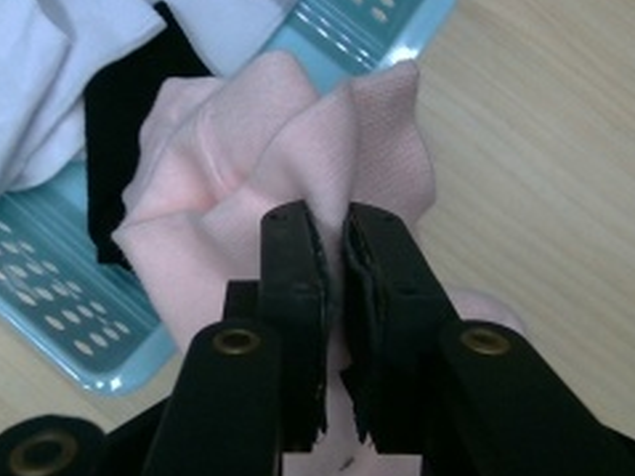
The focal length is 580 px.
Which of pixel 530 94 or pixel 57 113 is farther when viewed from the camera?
pixel 530 94

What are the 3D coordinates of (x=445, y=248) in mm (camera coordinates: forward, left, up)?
(301, -64, -5)

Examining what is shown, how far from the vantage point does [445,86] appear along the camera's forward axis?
0.303 metres

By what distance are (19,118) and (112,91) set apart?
0.148 feet

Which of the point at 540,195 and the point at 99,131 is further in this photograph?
the point at 540,195

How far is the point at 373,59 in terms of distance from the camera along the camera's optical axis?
29.8 cm

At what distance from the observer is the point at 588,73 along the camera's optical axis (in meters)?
0.308

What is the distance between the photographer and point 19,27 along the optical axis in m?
0.260

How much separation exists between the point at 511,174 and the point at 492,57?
0.062 metres

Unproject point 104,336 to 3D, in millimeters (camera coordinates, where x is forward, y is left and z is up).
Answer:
(243, 91, -42)

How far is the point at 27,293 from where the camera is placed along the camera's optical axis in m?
0.225

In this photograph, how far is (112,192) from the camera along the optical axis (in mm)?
266

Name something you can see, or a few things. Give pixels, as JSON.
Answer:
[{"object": "pink cloth", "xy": [285, 147]}, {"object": "light-blue basket", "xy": [112, 347]}]

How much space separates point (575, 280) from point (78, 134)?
0.260 m

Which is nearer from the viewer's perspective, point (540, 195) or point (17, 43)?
point (17, 43)

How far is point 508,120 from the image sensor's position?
0.999 ft

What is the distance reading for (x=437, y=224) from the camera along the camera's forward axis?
0.988 feet

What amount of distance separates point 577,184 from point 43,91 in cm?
27.0
